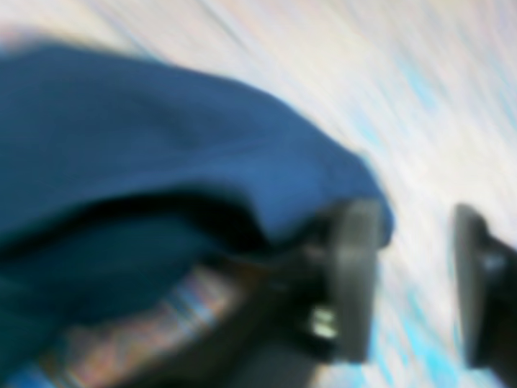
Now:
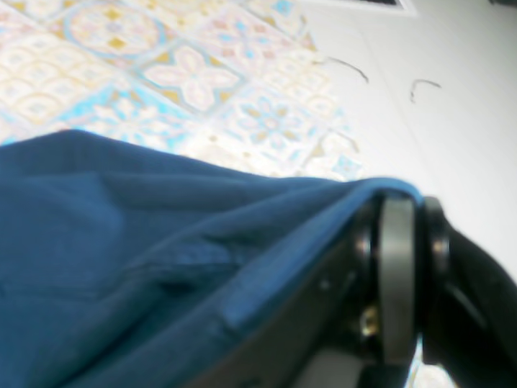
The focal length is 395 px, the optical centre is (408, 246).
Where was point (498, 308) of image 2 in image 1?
on the gripper
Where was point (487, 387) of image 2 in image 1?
on the gripper
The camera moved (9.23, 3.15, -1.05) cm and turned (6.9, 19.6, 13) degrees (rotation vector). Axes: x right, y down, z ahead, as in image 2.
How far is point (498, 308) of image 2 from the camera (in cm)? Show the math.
Match in image 1: it moves with the camera, so can't triangulate
Depth ~ 7.4 cm
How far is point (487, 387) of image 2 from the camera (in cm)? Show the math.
Match in image 1: it moves with the camera, so can't triangulate
Depth ~ 7.4 cm
